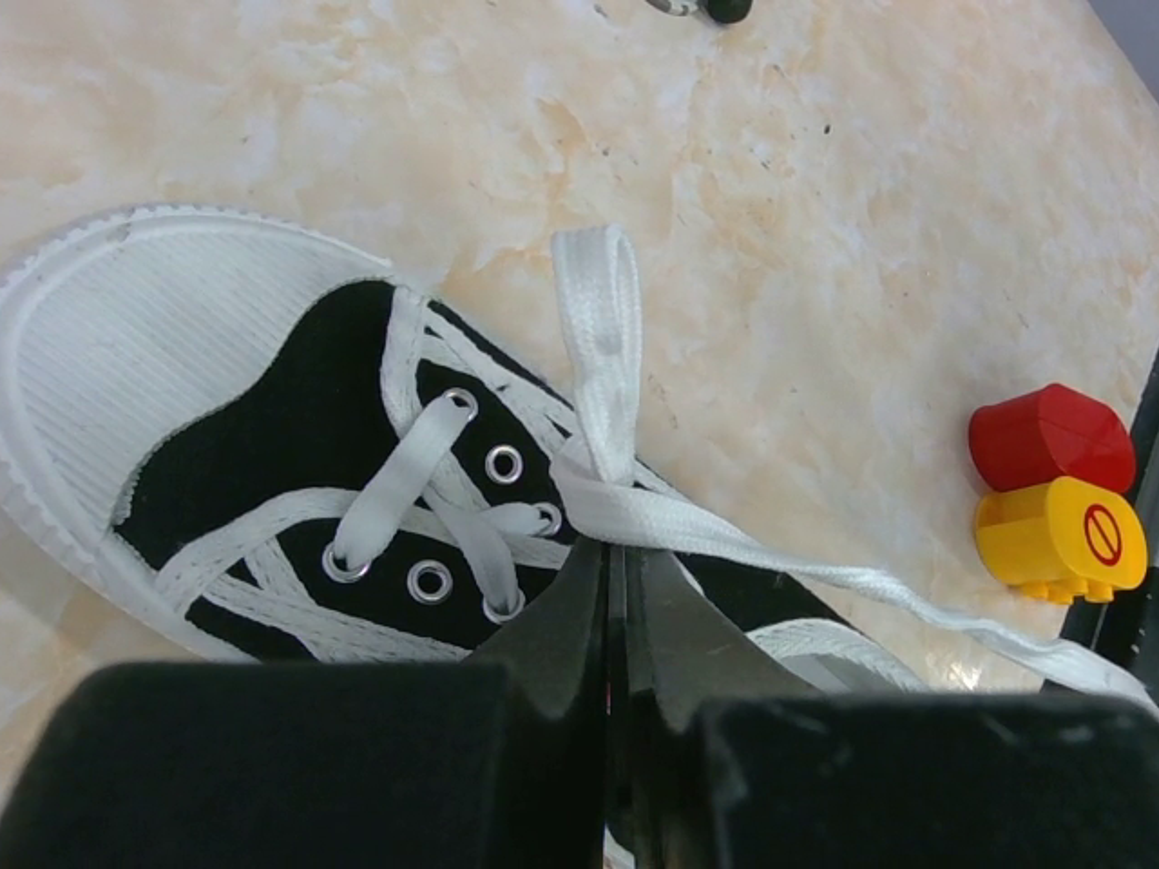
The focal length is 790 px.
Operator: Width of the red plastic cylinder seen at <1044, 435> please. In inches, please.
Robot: About 1.5 in
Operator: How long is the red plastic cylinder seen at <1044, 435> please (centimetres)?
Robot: About 6.7 cm
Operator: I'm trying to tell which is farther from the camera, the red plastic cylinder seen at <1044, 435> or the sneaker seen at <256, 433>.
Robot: The red plastic cylinder
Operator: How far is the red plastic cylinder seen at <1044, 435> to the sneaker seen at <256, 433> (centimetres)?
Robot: About 27.4 cm
